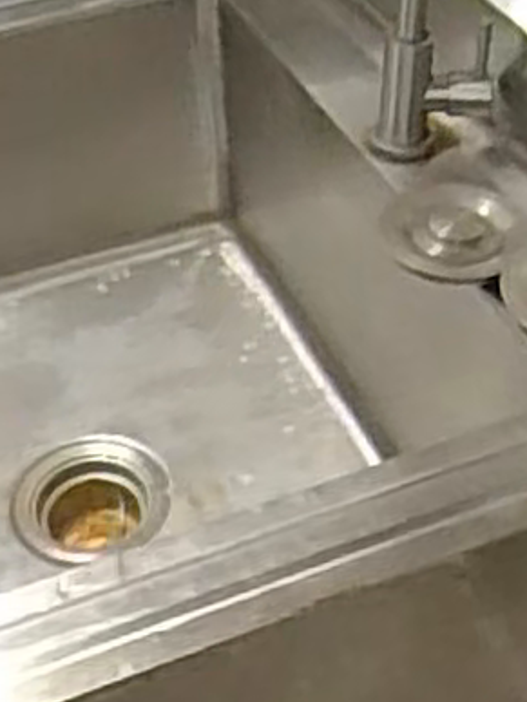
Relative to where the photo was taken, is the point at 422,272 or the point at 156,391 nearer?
the point at 422,272

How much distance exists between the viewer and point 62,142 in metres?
1.101

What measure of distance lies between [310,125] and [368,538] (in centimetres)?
53.8

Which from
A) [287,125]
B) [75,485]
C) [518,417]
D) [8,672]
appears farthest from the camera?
[287,125]

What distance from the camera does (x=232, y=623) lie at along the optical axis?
1.821 feet

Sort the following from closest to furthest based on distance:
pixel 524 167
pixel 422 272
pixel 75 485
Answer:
pixel 422 272
pixel 524 167
pixel 75 485

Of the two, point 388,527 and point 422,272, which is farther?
point 422,272

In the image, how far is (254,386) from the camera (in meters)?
0.991

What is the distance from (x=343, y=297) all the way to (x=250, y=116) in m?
0.182

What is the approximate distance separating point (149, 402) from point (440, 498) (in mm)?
426

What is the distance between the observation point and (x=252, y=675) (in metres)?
0.587

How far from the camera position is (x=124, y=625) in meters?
0.556

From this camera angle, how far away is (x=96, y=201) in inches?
44.30

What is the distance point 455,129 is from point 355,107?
0.080 m

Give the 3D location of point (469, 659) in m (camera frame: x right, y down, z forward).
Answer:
(0.102, 0.152, 0.660)

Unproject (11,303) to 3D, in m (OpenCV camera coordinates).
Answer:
(-0.209, -0.040, 1.060)

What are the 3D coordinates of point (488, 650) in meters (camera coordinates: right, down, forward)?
(0.110, 0.147, 0.656)

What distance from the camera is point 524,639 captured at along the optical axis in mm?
657

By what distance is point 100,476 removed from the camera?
0.950 meters

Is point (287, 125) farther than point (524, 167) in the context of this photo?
Yes

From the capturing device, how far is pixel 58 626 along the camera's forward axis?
557 mm

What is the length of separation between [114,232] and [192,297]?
0.397 feet

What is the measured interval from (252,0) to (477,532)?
0.530 m
